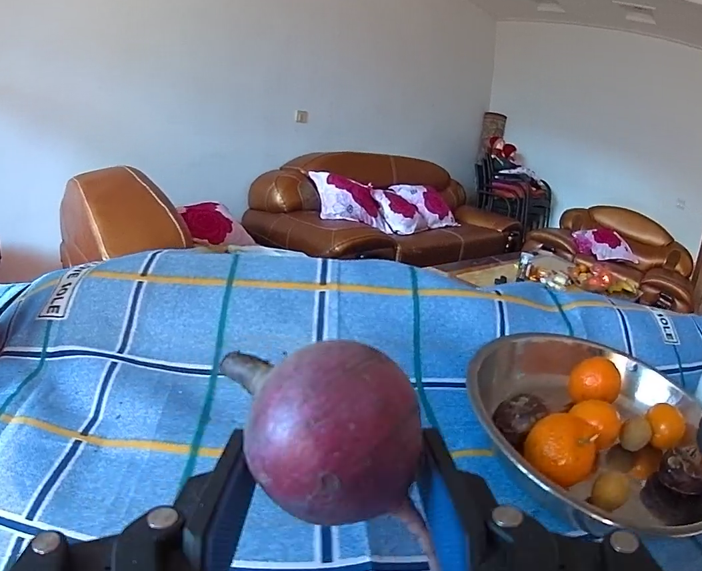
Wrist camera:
How far back from the lens is the spot at (x=598, y=205) in m? Roughly is fine. Answer in a sentence. The depth is 3.5m.
How far back from the lens is the spot at (x=122, y=14) in m? Roughly is fine. Answer in a sentence. The depth is 1.7m.
How far back from the lens is the spot at (x=638, y=87) in m? Roughly is fine. Answer in a sentence. The depth is 3.0m.
How far back from the lens is the spot at (x=6, y=156) in m? Roughly is fine. Answer in a sentence. The depth is 1.5m.
How far back from the lens is the spot at (x=333, y=197) in m? Roughly is fine. Answer in a sentence. The depth is 2.4m.
